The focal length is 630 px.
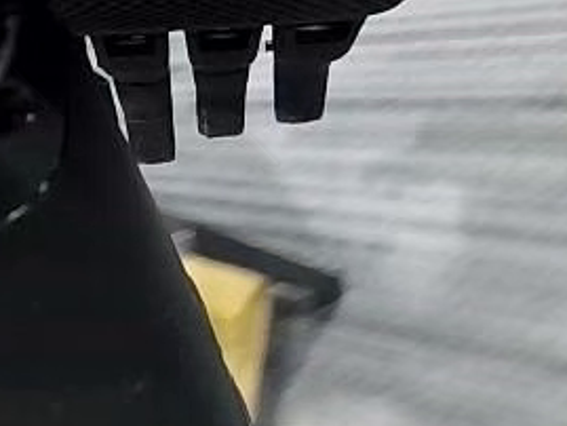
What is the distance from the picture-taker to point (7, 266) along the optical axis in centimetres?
6.0

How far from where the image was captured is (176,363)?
2.98 inches

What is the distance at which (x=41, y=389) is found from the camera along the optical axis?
0.07 metres

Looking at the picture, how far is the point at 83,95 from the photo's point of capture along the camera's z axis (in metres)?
0.06

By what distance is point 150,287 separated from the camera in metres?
0.07

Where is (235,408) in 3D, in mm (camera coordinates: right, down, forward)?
(-7, 27, 91)

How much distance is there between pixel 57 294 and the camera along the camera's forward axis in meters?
0.06

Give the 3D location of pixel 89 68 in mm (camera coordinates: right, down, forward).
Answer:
(-21, -16, 65)

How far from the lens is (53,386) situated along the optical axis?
0.07 metres

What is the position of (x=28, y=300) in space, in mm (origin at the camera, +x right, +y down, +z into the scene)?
(-26, 9, 63)

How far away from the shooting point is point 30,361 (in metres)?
0.07

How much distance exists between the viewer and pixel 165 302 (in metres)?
0.07
